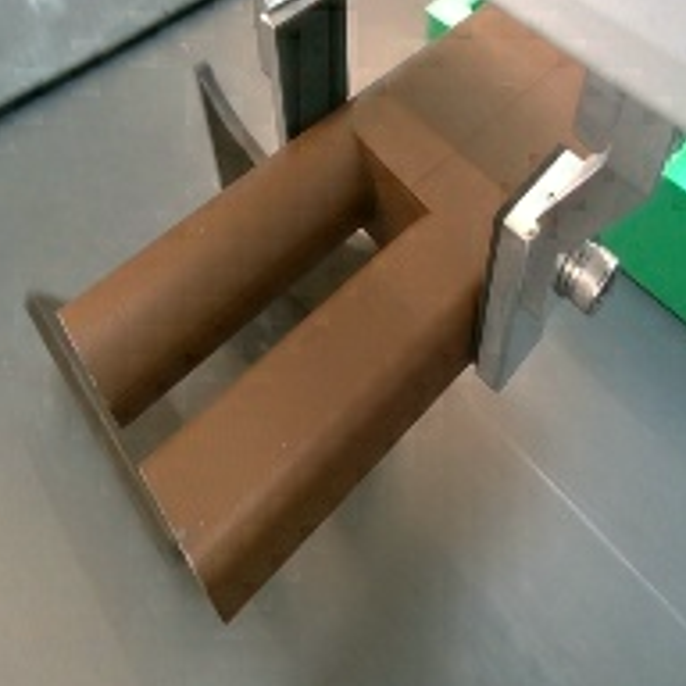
From the viewpoint of this photo, the spot at [444, 230] is thirteen centimetres away.
From the viewpoint of this photo, the spot at [216, 473] is eleven centimetres away.
From the viewpoint of this photo, the spot at [76, 573] is twenty-three centimetres away.
